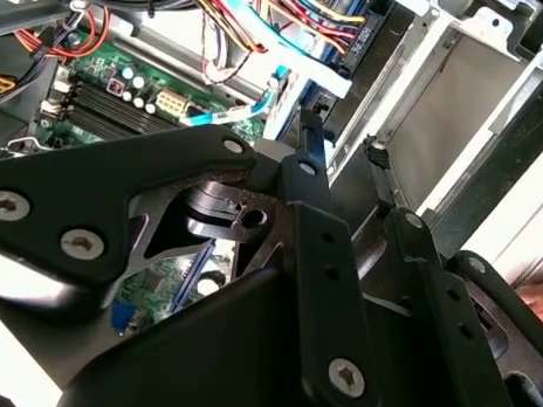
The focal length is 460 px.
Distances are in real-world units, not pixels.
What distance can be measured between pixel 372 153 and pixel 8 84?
0.288 m

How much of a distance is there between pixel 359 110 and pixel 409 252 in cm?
11.6

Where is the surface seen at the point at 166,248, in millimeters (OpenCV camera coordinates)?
(-23, 10, 105)

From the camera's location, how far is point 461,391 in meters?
0.069

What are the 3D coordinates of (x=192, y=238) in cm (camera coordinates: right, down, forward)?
(-1.8, 0.8, 10.8)

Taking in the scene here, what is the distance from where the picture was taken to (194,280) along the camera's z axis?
435mm

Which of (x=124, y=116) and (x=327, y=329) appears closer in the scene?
(x=327, y=329)

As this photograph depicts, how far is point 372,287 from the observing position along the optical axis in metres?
0.114

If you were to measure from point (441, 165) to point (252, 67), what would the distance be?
0.165 meters

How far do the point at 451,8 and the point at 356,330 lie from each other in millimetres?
165

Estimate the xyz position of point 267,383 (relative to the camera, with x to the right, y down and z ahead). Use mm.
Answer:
(0, 26, 68)

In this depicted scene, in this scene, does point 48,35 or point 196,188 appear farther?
point 48,35

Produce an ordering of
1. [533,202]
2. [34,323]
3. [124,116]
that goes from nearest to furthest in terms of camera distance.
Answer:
[34,323] < [124,116] < [533,202]

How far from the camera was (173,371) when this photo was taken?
0.064 m

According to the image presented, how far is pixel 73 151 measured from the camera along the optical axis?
8.5 cm

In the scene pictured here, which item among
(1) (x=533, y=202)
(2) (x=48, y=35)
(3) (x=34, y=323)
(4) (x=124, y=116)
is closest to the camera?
(3) (x=34, y=323)

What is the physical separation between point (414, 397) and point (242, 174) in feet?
0.190

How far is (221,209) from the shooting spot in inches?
4.24

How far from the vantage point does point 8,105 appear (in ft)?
1.243

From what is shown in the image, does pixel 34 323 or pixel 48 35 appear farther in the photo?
pixel 48 35

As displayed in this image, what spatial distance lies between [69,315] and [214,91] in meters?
0.309

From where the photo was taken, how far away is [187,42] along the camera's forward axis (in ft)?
1.148

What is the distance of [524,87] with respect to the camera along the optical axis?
0.184 metres
